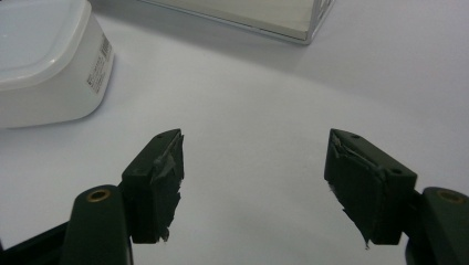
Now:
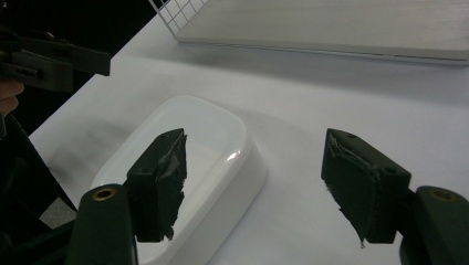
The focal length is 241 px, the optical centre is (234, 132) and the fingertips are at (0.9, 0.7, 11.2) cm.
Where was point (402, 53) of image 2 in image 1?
[264, 27]
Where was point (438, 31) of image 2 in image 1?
[290, 13]
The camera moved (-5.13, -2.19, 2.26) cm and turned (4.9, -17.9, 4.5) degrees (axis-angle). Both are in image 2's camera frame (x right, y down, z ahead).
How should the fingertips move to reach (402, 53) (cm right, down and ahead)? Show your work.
Match in image 1: (264, 27)
Lens distortion: small
Without the rotation = (264, 27) rotated by (-4.9, 17.9, -4.5) degrees = (335, 38)
Parallax in x = 335 - 402 = -67 px
Pixels from centre = 335 - 234 = 101 px
Depth = (focal length * move right - pixels from centre * move ahead) / parallax = (241 * (-5.13) - 101 * 2.26) / (-67) = (-1236.33 - 228.26) / (-67) = -1464.59 / (-67) = 21.9 cm
Right of the camera = (x - centre x) * depth / focal length = (402 - 234) * 21.9 / 241 = 15.3 cm
Down from the camera = (y - centre y) * depth / focal length = (53 - 132) * 21.9 / 241 = -7.2 cm
From the fingertips = (right, down, depth) - fingertips = (15.3, -7.2, 21.9) - (0.9, 0.7, 11.2) = (14.4, -7.9, 10.7) cm
Between the fingers? no
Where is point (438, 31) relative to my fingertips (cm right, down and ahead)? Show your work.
Match in image 1: (290, 13)
Lens distortion: small
Without the rotation = (290, 13) rotated by (-4.9, 17.9, -4.5) degrees = (364, 17)
Parallax in x = 364 - 438 = -74 px
Pixels from centre = 364 - 234 = 130 px
Depth = (focal length * move right - pixels from centre * move ahead) / parallax = (241 * (-5.13) - 130 * 2.26) / (-74) = (-1236.33 - 293.8) / (-74) = -1530.13 / (-74) = 20.7 cm
Right of the camera: about 17.7 cm
Down from the camera: about -8.7 cm
From the fingertips = (right, down, depth) - fingertips = (17.7, -8.7, 20.7) - (0.9, 0.7, 11.2) = (16.8, -9.4, 9.5) cm
Between the fingers? no
